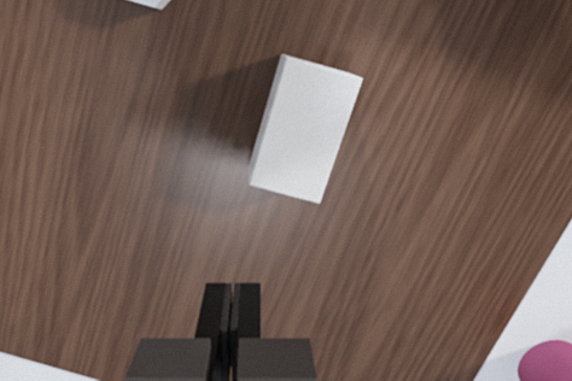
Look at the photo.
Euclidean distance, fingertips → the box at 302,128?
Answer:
about 9.3 cm
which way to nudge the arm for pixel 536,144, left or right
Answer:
right
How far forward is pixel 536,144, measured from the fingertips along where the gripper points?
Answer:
about 10.9 cm
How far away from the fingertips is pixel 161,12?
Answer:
about 14.6 cm
